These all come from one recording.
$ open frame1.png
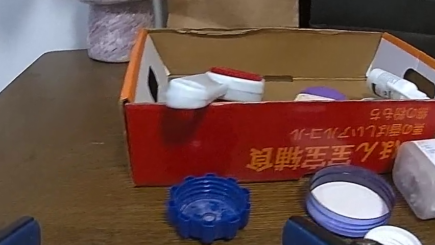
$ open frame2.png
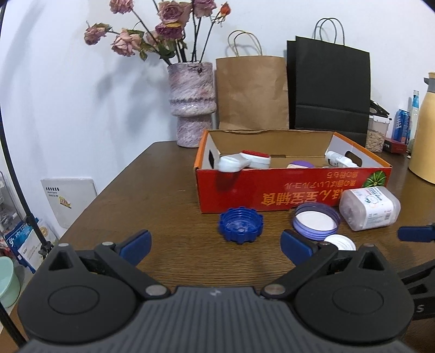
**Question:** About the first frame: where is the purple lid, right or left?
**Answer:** right

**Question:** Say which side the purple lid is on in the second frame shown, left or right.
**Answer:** right

